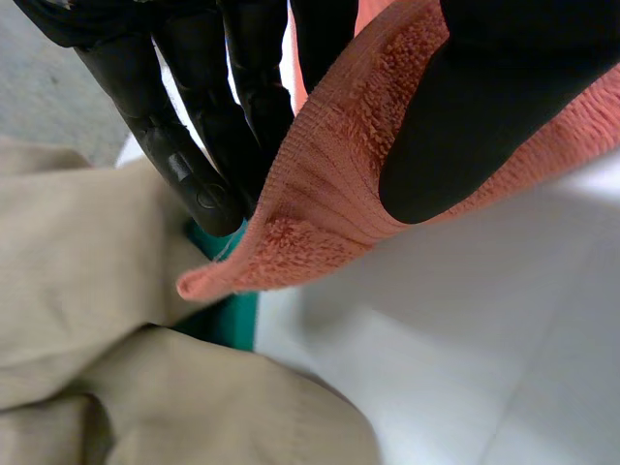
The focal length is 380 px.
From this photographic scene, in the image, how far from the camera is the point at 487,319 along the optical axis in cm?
12.0

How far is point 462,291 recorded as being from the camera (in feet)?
0.415

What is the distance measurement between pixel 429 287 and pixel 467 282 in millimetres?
13

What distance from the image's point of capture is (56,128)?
0.472 meters

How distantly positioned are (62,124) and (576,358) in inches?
22.12

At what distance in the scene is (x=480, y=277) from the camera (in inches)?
4.87

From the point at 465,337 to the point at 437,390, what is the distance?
2.1 cm

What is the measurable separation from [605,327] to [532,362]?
0.069ft

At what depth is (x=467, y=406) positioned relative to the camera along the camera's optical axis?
119mm

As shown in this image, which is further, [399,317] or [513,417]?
[399,317]

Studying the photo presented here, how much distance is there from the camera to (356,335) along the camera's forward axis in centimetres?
15.1

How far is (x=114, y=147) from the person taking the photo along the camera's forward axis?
518 millimetres

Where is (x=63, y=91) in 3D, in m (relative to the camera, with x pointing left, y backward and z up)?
(0.304, -0.463, 0.177)

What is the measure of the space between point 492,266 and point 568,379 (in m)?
0.037

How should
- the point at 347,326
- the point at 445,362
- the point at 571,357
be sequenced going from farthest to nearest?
the point at 347,326, the point at 445,362, the point at 571,357

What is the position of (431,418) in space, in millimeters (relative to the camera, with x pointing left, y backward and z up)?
(-40, -126, -61)

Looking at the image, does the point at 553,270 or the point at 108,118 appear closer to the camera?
the point at 553,270

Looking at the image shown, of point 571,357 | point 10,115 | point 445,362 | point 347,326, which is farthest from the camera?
point 10,115

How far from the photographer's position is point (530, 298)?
11.3 cm

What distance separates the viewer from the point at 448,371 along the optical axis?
12.4 centimetres

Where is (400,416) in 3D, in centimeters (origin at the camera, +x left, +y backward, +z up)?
(-3.1, -13.3, -6.3)

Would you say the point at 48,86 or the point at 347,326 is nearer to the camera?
the point at 347,326
